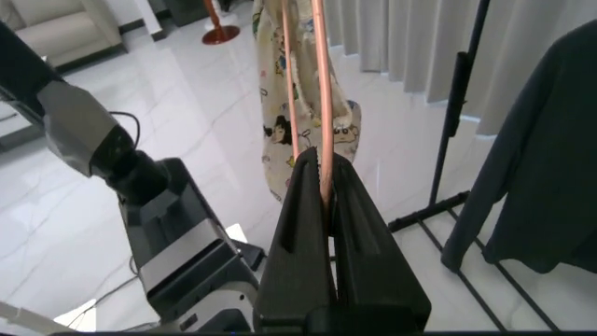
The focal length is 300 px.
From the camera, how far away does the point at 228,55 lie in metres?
2.728

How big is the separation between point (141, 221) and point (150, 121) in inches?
77.82

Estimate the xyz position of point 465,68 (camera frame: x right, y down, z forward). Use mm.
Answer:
(457, -269, 810)

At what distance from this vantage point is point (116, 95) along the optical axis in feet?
8.954

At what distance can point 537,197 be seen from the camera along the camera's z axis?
0.614 metres

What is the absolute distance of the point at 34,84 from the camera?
0.375 m

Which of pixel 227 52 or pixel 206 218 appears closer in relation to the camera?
pixel 206 218

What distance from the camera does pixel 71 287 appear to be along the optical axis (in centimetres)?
141.3

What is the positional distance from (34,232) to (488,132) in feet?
8.468

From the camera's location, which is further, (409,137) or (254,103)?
(254,103)

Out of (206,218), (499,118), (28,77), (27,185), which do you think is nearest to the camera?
(28,77)

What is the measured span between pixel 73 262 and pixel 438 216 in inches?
70.18

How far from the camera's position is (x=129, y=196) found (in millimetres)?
541

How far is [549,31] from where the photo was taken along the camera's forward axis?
3.623ft

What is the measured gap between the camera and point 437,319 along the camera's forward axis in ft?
3.378

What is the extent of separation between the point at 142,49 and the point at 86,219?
236.4 centimetres

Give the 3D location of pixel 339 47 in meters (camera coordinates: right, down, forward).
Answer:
(0.339, -0.962, 2.396)

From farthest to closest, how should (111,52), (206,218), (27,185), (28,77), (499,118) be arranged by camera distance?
(111,52) → (27,185) → (499,118) → (206,218) → (28,77)

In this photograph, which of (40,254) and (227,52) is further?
(227,52)

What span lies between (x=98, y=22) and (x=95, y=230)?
2.575 m

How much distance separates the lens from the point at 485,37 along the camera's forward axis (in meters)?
1.306

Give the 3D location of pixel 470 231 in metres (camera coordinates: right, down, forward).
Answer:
(0.444, 0.161, 0.761)

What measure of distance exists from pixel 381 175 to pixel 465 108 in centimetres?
60.5
